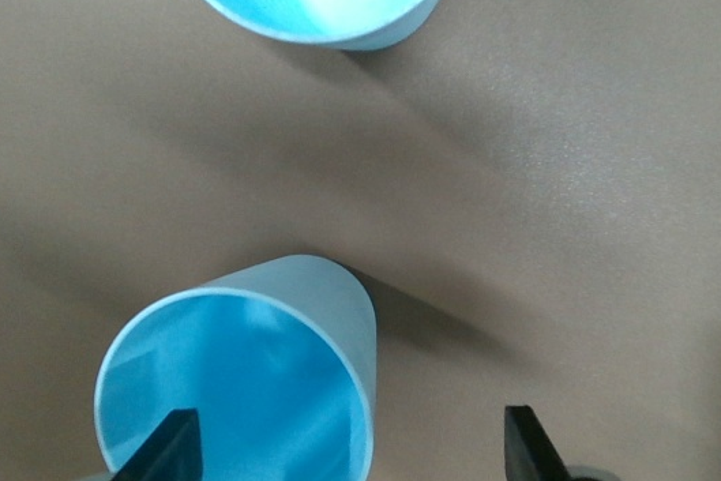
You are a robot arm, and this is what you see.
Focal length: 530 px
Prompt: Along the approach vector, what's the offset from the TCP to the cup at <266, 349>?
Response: It's 0.056 m.

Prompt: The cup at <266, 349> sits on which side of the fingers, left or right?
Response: Going by the photo, left.

